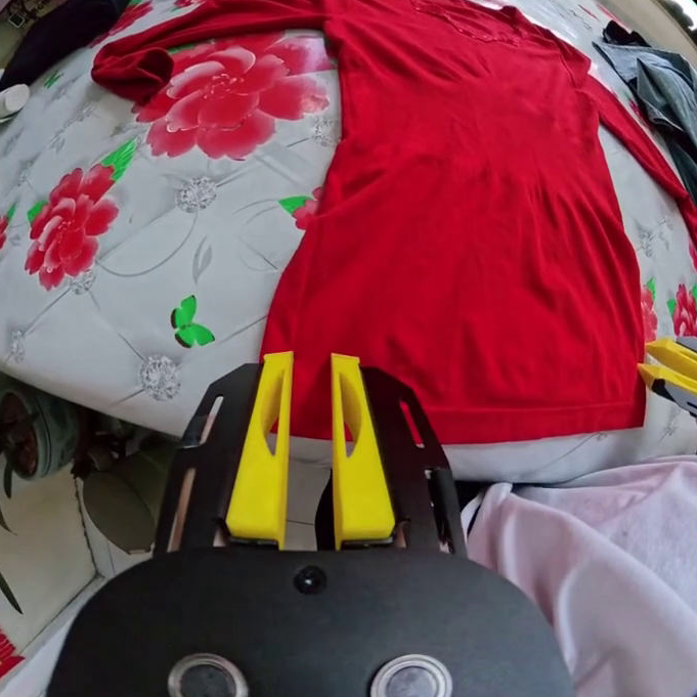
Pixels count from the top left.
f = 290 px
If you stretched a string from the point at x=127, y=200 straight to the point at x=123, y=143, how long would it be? I get 3.0 inches.
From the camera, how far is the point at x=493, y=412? About 7.7 inches.
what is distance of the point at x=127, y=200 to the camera About 7.2 inches.
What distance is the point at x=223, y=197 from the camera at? About 7.5 inches from the camera.
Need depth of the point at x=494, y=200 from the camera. That's 8.0 inches.
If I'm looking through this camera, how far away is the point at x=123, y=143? 7.1 inches.
